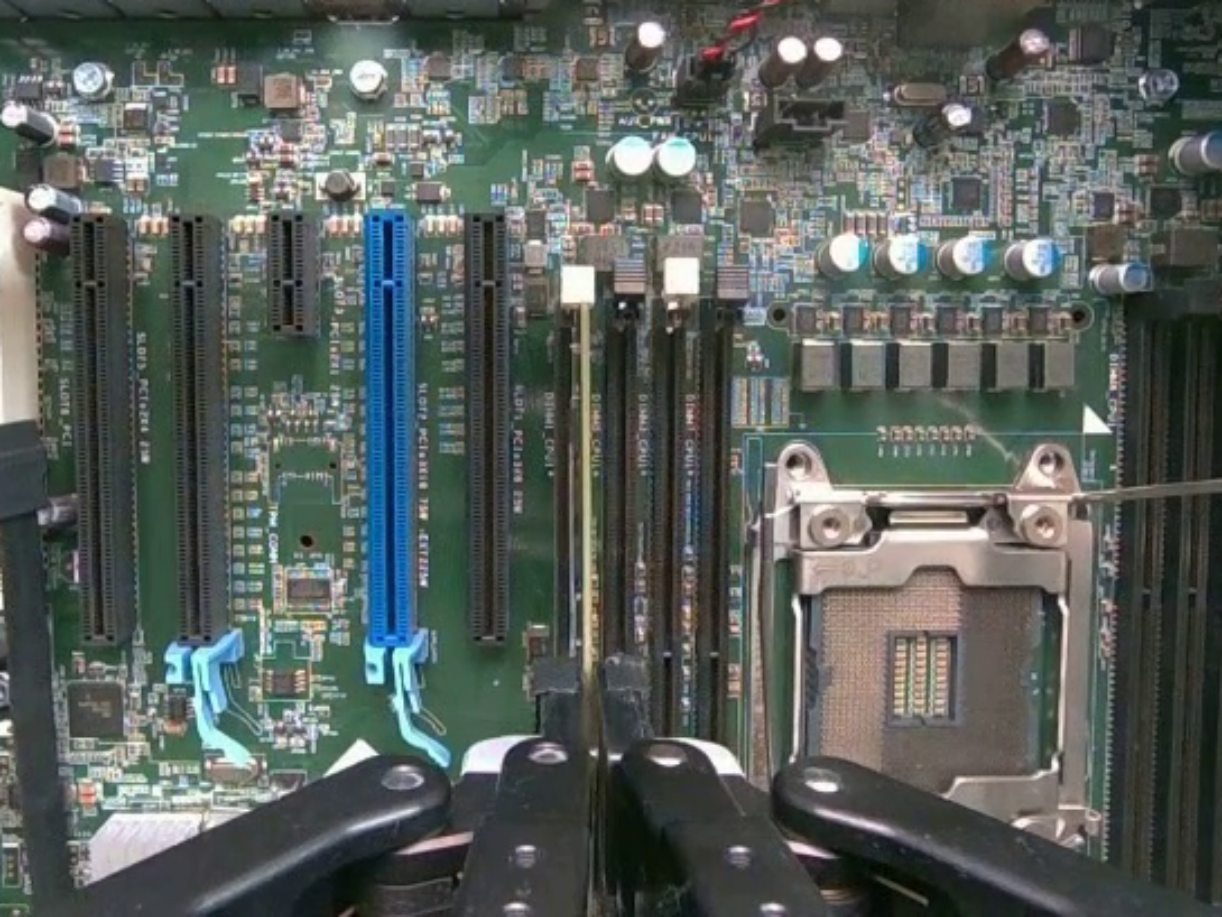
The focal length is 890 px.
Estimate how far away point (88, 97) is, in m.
0.19
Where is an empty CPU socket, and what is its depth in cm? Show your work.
Location: (920, 662)
Edge pixels: (793, 630), (1091, 634)
Size in the image = √((1091 - 793)² + (634 - 630)²) = 298 px
True size ≈ 6.8 cm
Distance from the camera = focal length · true size / size in the image = 890 · 6.8 / 298 = 20.3 cm
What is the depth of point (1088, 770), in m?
0.20
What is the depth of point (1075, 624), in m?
0.20
